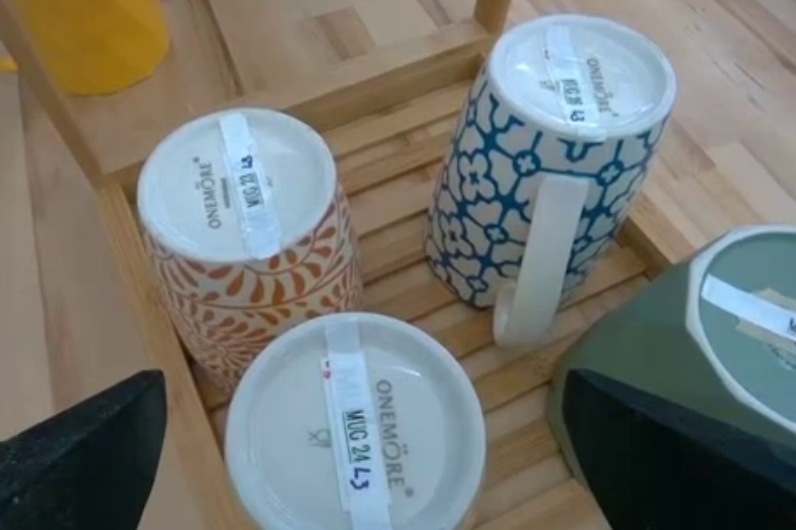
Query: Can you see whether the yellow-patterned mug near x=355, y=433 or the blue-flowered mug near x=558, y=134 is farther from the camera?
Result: The blue-flowered mug.
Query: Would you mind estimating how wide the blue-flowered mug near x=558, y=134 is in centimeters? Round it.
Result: 7 centimetres.
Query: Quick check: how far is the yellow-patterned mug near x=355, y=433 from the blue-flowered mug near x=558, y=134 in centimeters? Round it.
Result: 12 centimetres.
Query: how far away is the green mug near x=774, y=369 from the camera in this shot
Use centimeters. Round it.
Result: 15 centimetres.
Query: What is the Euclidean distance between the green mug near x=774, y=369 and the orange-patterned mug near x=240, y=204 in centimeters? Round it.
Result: 16 centimetres.
